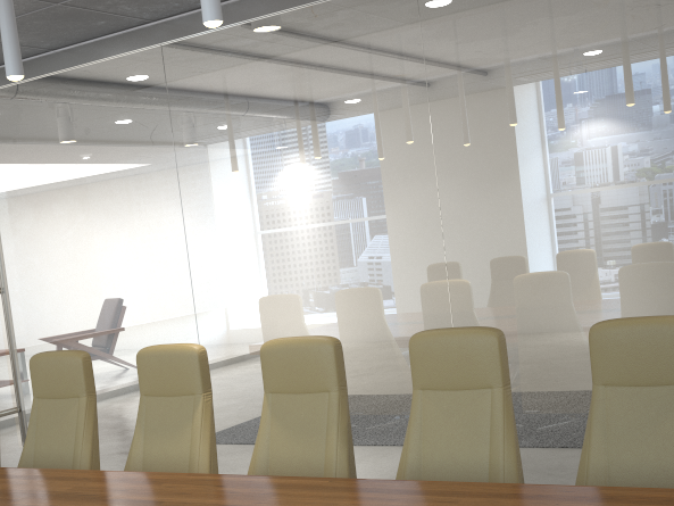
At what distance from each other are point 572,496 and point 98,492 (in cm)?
199

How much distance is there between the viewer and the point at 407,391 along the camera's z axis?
642 centimetres

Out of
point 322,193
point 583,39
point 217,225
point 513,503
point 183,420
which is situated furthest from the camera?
point 217,225

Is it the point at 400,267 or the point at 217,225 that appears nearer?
the point at 400,267

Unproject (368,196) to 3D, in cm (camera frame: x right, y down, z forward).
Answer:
(20, -36, 646)

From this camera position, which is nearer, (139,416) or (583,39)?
(139,416)

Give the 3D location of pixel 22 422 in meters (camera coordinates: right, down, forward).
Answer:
(-2.62, 1.41, 8.25)

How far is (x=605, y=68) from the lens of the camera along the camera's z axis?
5667mm

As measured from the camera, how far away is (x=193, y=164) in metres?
7.14

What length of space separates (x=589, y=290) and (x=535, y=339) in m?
0.43

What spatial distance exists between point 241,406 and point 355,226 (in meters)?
1.59

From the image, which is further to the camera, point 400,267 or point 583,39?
point 400,267

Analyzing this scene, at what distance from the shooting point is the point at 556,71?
19.0 ft

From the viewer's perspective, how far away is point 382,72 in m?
6.35

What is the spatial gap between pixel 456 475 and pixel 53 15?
13.8ft

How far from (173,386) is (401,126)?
2268 mm

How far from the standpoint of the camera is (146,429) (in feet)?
16.9

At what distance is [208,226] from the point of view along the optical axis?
7.12 m

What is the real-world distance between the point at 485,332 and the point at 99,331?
429 centimetres

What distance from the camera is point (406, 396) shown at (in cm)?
643

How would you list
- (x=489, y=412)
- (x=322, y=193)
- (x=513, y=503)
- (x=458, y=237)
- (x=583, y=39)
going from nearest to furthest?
(x=513, y=503) → (x=489, y=412) → (x=583, y=39) → (x=458, y=237) → (x=322, y=193)

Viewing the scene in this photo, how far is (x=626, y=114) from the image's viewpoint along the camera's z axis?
221 inches

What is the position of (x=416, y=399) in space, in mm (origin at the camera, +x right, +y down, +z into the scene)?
(347, 641, 4385)
